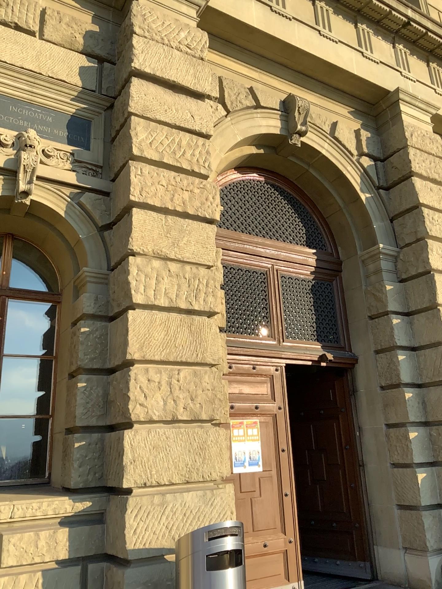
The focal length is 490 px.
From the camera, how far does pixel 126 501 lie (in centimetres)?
383

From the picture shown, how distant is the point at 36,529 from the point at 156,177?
10.8 ft

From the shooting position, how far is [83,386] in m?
4.46

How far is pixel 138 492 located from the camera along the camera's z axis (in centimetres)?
387

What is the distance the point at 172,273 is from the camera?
4.67m

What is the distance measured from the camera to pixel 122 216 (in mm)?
4754

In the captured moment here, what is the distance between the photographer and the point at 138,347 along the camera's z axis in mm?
4277

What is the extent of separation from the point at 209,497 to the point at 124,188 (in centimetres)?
294

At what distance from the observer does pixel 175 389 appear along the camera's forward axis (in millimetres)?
4340

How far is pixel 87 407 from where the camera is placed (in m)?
4.37

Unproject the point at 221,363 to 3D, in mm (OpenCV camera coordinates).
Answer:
(9, 708, 4605)

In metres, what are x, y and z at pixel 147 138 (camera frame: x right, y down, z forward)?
(-0.73, -1.51, 4.94)

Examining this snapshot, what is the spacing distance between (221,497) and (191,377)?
1.06 m

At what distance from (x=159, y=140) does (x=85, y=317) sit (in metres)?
1.93

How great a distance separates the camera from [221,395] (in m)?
4.49

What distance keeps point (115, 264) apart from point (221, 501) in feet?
7.64

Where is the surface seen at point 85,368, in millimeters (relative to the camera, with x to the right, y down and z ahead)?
(-1254, 743, 4559)

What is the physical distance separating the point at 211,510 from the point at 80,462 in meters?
1.20
